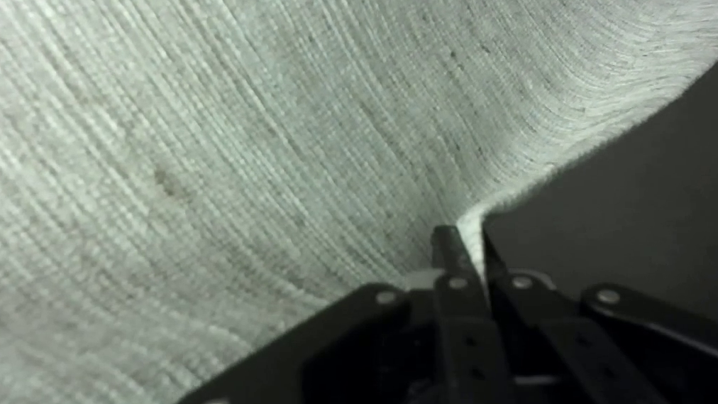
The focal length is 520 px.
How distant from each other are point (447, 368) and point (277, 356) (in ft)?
0.106

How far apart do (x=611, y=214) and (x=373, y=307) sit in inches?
76.63

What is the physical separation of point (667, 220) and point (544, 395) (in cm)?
189.6

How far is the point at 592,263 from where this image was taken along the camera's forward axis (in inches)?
78.22

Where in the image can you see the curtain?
(224, 115)

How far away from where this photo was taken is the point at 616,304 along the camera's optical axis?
0.117 m

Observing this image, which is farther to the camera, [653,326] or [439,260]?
[439,260]

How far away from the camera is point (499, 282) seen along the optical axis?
0.129m

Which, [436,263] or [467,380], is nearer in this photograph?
[467,380]

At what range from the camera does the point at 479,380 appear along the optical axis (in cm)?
8.7

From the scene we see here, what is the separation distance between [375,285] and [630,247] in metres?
1.975

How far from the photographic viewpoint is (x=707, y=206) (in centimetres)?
160.6

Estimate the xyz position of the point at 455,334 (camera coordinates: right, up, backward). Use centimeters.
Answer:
(1.8, -2.5, -10.0)

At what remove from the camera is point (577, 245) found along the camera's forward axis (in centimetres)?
199.9

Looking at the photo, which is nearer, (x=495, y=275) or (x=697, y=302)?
(x=495, y=275)

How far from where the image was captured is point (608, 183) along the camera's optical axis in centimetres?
180.6

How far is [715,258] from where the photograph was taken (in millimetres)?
1656

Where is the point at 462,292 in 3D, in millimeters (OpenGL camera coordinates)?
(24, -21, -123)
